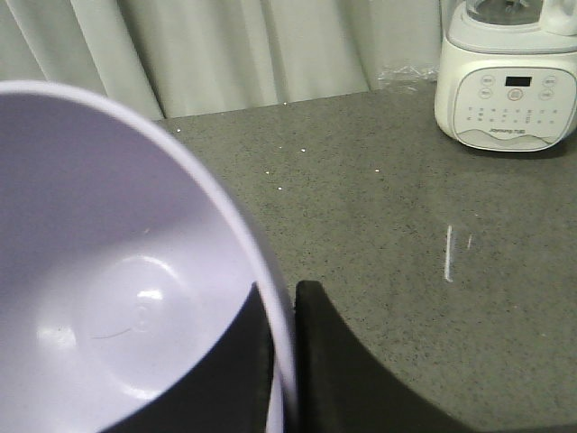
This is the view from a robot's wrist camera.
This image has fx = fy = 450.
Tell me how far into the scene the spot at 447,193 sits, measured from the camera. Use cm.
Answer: 63.6 centimetres
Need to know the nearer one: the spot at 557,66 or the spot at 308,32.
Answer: The spot at 557,66
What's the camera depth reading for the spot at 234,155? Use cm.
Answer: 78.1 centimetres
